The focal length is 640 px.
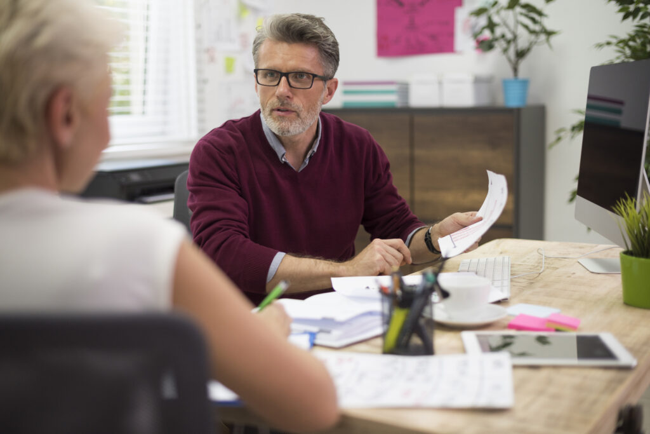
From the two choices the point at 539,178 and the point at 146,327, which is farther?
the point at 539,178

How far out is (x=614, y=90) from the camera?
1702 mm

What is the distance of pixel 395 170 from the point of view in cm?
367

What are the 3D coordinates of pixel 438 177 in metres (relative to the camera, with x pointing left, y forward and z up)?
(-0.63, 3.56, 0.22)

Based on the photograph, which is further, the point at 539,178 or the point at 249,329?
the point at 539,178

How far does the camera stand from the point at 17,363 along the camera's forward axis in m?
0.50

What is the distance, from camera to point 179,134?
11.9 ft

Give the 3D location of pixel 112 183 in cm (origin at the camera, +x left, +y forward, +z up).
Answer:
(86, 258, 13)

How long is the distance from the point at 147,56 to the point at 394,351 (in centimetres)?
281

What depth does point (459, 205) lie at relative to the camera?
11.5 feet

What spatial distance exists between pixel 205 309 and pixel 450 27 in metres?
3.53

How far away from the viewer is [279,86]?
6.56ft

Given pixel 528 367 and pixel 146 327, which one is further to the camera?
pixel 528 367

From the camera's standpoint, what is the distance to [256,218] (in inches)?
76.4

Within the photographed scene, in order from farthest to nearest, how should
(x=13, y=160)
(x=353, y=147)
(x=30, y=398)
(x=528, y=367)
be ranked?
(x=353, y=147)
(x=528, y=367)
(x=13, y=160)
(x=30, y=398)

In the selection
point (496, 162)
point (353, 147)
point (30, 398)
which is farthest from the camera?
point (496, 162)

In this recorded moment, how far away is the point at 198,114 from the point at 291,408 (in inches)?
123

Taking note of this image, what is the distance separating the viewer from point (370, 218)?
223 centimetres

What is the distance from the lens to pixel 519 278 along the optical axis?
163 centimetres

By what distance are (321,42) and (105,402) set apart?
1.69 metres

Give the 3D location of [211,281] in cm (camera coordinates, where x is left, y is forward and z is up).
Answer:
(12, 66, -7)

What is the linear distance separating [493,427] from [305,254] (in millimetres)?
1204

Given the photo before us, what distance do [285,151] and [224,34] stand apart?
194 centimetres
